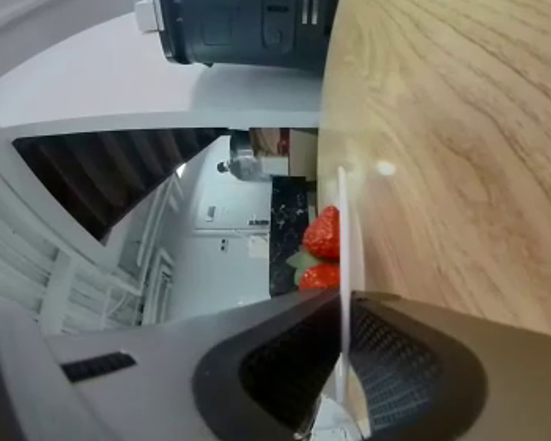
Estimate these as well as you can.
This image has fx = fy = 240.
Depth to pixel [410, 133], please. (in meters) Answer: 0.111m.
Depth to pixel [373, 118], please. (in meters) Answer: 0.163m.
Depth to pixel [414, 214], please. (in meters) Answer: 0.116m.
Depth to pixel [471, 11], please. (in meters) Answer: 0.047m.
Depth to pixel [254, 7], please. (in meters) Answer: 0.674m.
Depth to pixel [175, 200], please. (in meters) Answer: 3.614m.
